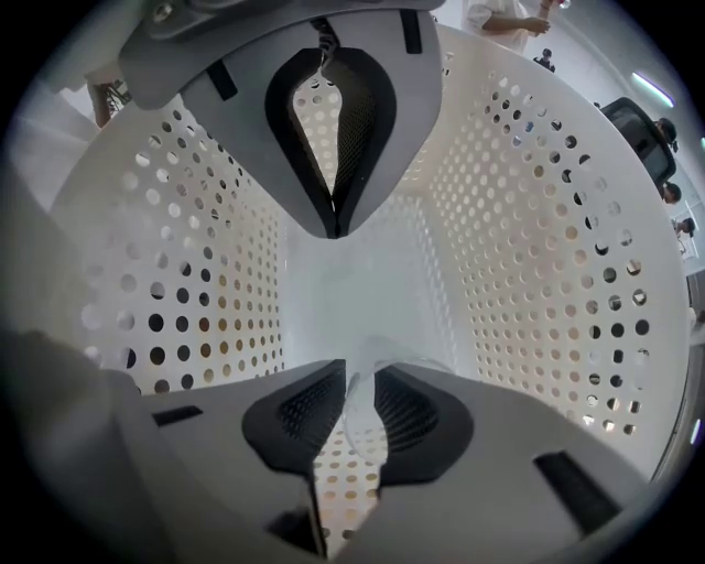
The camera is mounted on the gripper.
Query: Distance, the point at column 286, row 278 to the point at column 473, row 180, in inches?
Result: Around 10.5 in, point to point.
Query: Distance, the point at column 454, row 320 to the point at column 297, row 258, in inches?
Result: Around 9.3 in, point to point.
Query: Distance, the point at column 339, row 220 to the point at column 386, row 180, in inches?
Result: Around 1.3 in, point to point.
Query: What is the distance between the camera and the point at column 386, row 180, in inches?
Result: About 2.7 in from the camera.
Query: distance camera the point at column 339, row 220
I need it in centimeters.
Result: Around 8.7 cm.
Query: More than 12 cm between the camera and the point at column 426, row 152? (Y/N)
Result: Y
